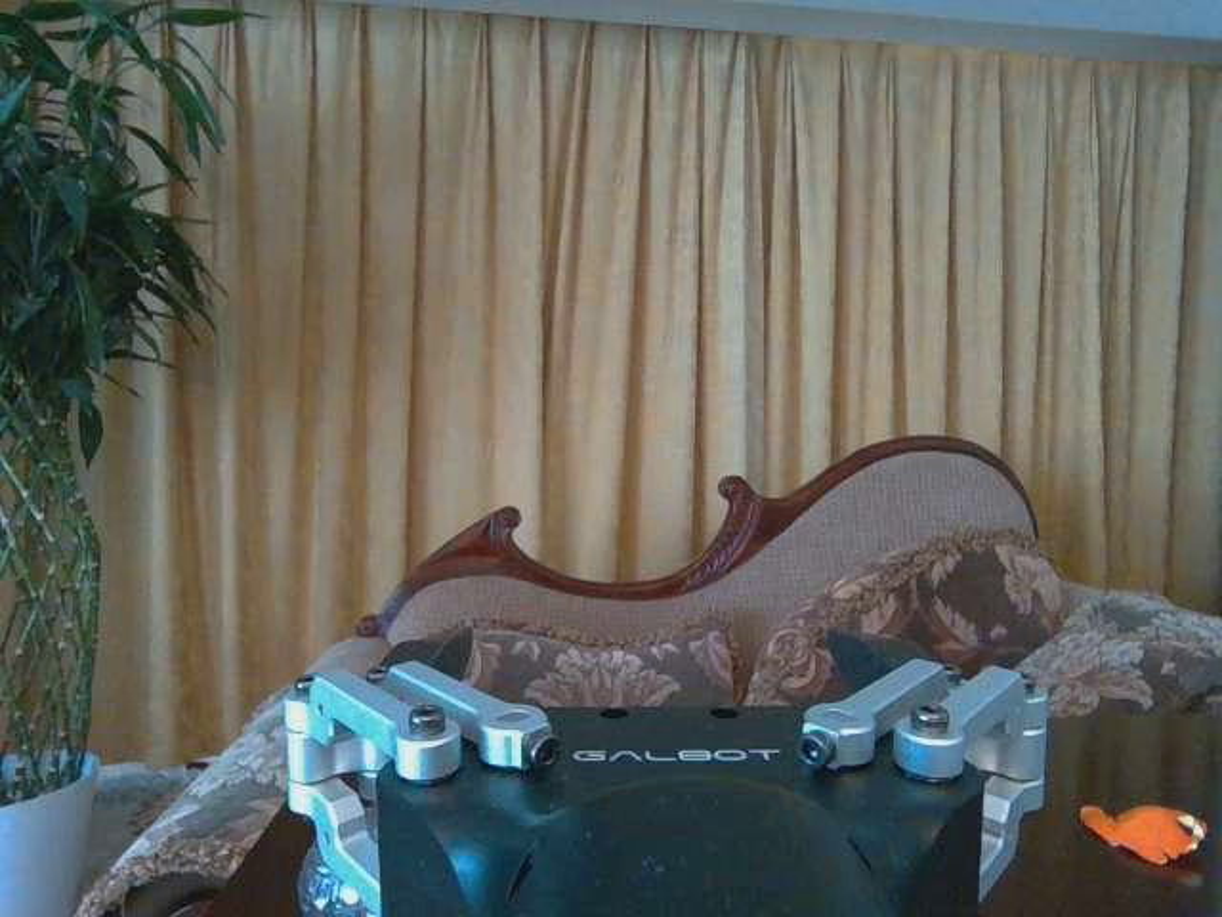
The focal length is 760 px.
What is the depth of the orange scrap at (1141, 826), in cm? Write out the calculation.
True size ~ 3.6 cm
Opposite edges: (1134, 858), (1146, 804)
Size in pixels = sqrt((1146 - 1134)**2 + (858 - 804)**2) = 55 px
Depth = focal length * true size / size in pixels = 760 * 3.6 / 55 = 49.7 cm
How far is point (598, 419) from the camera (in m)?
2.342
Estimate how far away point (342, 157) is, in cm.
222.1
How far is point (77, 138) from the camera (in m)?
1.631
